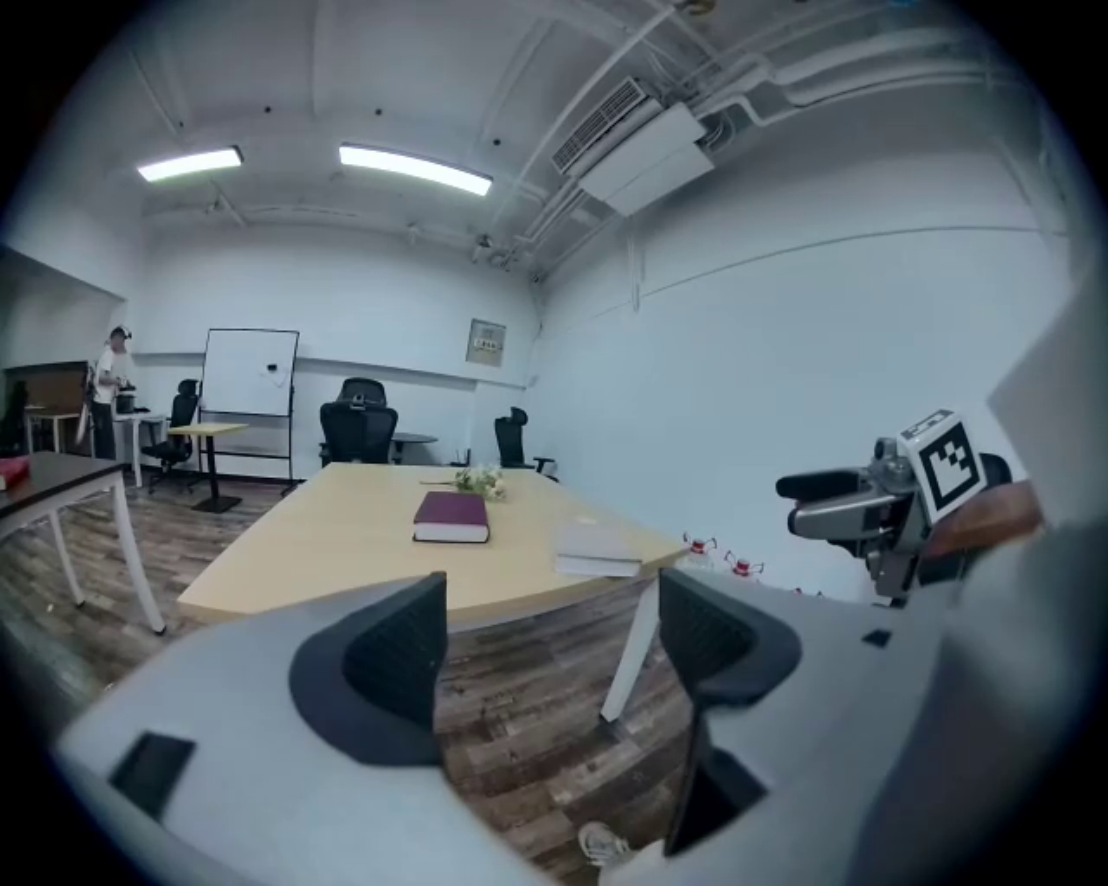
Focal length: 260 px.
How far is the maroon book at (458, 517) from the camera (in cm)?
55.9
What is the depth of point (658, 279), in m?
1.716
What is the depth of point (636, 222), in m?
1.892
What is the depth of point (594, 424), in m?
2.290
